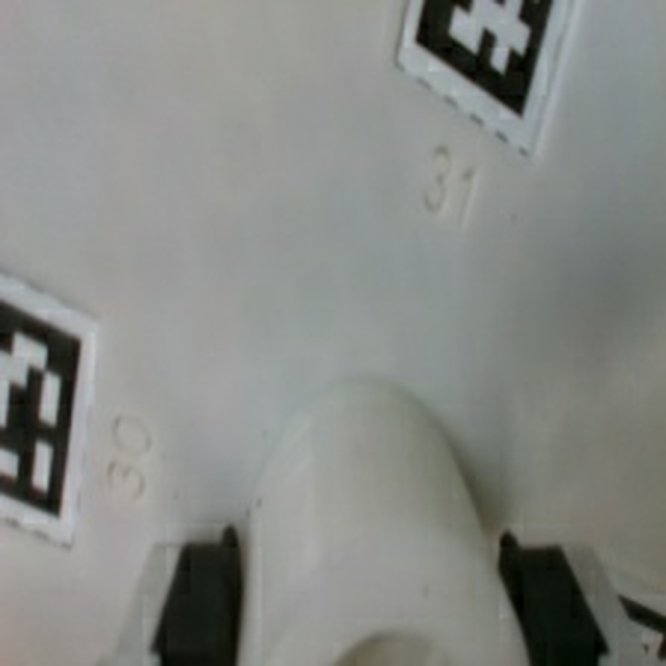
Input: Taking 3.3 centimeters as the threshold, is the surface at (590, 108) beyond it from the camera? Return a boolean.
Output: true
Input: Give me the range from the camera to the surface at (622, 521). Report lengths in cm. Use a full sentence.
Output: The surface at (622, 521) lies at roughly 9.7 centimeters from the camera.
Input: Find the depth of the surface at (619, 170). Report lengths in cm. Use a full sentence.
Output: The surface at (619, 170) sits 8.2 centimeters from the camera.
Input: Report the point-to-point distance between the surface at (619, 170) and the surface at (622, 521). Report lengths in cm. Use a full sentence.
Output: The straight-line distance between the surface at (619, 170) and the surface at (622, 521) is 4.2 centimeters.
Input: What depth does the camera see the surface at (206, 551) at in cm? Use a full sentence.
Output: By my estimate, the surface at (206, 551) is 7.8 centimeters from the camera.
